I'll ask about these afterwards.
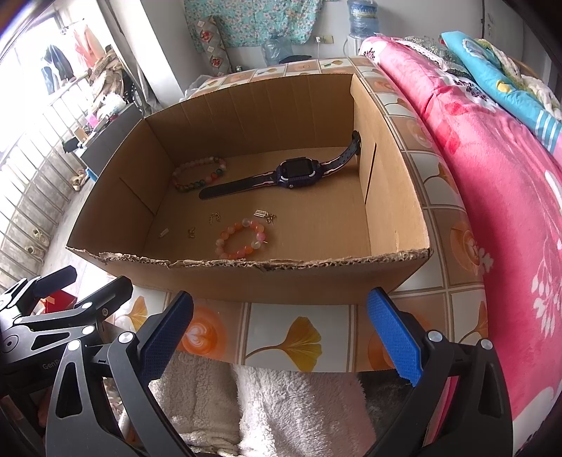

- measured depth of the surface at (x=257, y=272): 10.6 cm
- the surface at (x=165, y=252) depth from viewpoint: 25.1 cm
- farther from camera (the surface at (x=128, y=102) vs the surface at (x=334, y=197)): the surface at (x=128, y=102)
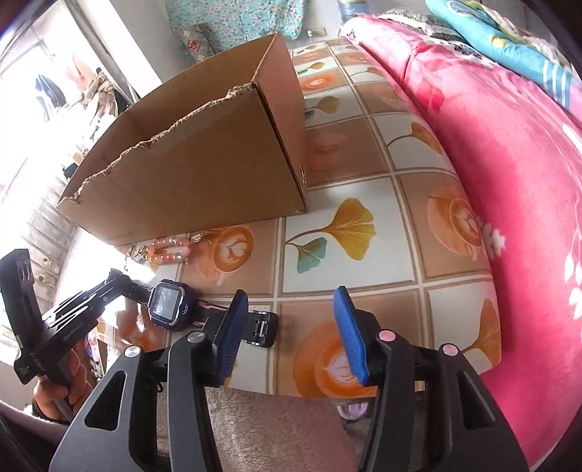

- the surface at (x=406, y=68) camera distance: 26.3 cm
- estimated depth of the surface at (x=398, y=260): 13.8 cm
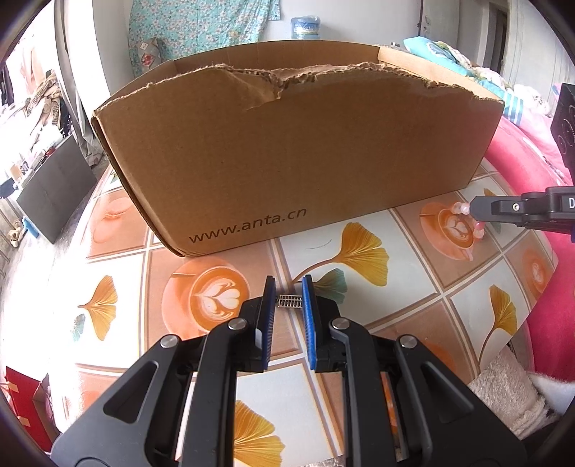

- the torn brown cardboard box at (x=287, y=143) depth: 9.7 cm
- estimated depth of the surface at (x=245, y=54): 21.0 cm
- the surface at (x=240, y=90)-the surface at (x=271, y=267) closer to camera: the surface at (x=240, y=90)
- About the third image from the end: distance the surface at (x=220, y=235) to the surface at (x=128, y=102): 181.1 cm
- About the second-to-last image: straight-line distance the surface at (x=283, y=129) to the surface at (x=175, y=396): 14.1 cm
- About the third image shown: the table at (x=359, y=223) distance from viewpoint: 16.1 cm
